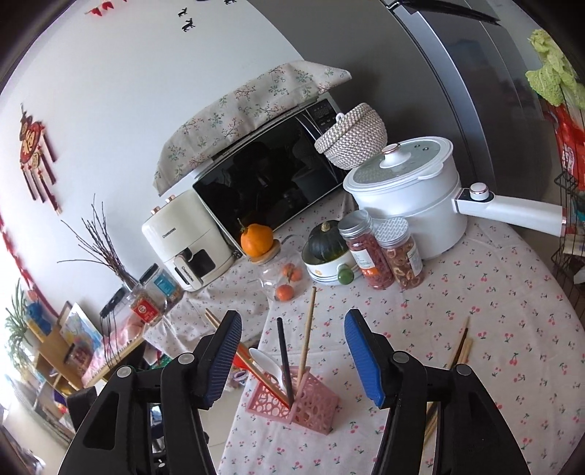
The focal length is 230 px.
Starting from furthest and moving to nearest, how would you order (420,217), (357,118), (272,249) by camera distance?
(272,249) > (357,118) > (420,217)

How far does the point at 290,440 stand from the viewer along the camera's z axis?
0.847 ft

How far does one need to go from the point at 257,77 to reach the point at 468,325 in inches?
27.25

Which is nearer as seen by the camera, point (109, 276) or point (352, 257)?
point (352, 257)

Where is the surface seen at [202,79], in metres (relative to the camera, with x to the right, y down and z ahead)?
(-0.375, -0.726, 0.645)

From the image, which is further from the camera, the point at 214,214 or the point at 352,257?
the point at 214,214

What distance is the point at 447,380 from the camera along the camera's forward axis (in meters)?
0.063

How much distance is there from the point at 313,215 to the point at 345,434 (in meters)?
0.574

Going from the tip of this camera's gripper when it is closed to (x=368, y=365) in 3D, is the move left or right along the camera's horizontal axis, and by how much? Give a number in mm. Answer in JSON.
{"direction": "right", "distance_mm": 28}

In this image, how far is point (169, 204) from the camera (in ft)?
1.926

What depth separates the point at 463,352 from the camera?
0.219m

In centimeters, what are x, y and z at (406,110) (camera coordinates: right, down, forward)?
(32.3, -42.2, 48.8)

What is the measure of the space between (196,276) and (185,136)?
39.7cm

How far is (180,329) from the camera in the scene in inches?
26.84

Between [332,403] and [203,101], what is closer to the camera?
[332,403]

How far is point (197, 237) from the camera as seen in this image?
2.110ft

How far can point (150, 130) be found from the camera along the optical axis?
671 mm

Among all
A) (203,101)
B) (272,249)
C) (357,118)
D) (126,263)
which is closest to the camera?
(357,118)

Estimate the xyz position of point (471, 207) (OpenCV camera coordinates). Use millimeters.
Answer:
(282, -79, 272)

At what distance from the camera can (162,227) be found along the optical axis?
0.594 meters

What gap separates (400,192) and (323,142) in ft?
0.706

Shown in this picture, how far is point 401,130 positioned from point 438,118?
0.565ft

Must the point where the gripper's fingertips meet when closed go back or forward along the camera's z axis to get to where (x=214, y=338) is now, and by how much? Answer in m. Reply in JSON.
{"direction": "back", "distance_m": 0.039}

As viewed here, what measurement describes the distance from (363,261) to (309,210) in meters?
0.334

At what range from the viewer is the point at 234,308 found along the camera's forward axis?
712 mm

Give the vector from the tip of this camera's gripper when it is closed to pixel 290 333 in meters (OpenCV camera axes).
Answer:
(-0.010, 0.122, 0.325)

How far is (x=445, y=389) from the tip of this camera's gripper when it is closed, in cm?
9.0
